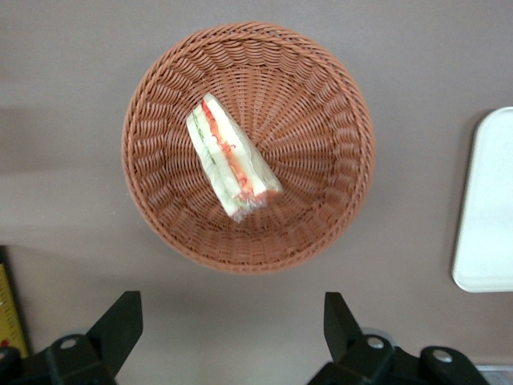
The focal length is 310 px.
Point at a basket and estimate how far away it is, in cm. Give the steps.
Position in the image: (298, 104)
Edges: (239, 23), (256, 273)
Size in pixels = √((256 - 239)² + (273 - 23)²) = 251 px
Physical size ≈ 29.0 cm
Distance from the camera = focal length × physical size / size in pixels = 310 × 29.0 / 251 = 35.8 cm
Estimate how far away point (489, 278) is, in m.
0.46
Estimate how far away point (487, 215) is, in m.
0.43
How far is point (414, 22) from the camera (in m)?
0.36
